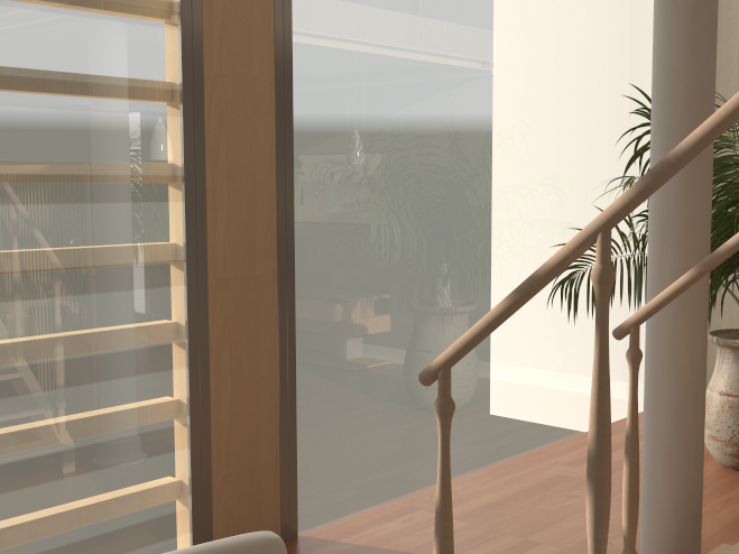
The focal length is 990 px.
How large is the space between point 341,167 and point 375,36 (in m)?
0.64

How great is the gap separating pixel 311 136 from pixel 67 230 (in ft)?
4.00

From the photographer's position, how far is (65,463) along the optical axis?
3.54 meters

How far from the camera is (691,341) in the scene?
3180mm

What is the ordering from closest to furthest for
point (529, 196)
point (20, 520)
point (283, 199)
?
1. point (20, 520)
2. point (283, 199)
3. point (529, 196)

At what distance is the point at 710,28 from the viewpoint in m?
3.10

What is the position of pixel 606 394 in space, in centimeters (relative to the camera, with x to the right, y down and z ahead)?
(49, 24, 204)

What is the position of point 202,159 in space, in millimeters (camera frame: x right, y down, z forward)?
(-642, -452, 3880)

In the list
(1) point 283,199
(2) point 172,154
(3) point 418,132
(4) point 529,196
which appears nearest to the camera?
(2) point 172,154

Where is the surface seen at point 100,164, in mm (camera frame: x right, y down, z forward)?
(-946, -397, 3564)

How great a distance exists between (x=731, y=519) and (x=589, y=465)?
281cm

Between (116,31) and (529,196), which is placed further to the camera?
(529,196)

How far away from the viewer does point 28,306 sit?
3.40 m

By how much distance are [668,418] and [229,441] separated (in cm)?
178

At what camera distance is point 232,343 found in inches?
159

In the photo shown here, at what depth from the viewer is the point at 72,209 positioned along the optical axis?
11.5 ft

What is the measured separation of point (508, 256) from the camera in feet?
17.8

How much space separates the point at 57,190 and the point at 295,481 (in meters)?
1.66

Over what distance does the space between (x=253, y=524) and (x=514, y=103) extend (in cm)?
263

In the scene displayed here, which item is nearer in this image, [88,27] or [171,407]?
[88,27]

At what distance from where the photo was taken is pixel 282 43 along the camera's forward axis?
4.14m

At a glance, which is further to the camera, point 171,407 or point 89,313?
point 171,407

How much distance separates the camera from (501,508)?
4.70 meters
